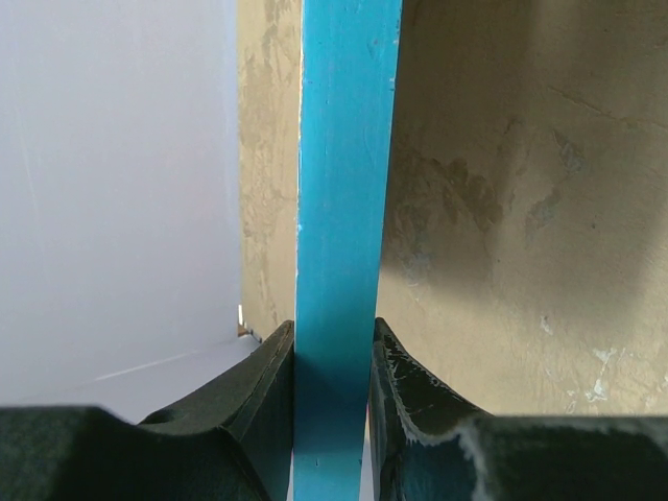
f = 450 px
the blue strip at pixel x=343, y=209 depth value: 10 centimetres
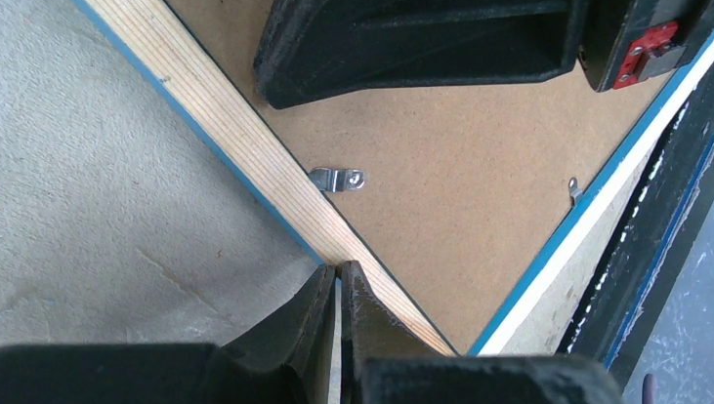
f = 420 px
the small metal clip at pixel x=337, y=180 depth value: 15 centimetres
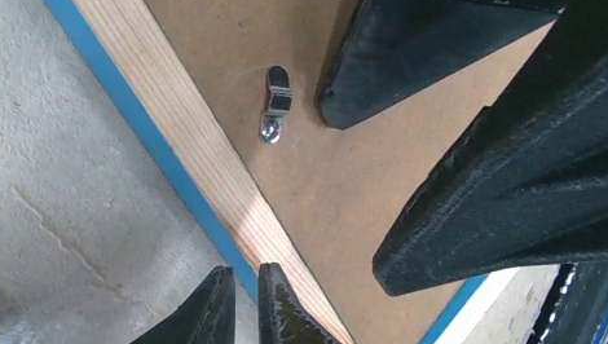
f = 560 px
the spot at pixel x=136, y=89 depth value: 13 centimetres
